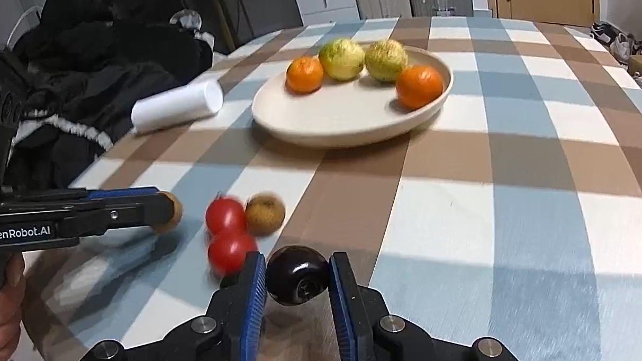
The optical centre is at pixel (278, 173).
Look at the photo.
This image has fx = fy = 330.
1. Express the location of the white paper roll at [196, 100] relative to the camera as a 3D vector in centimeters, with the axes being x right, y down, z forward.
-12.2, -10.3, 37.9
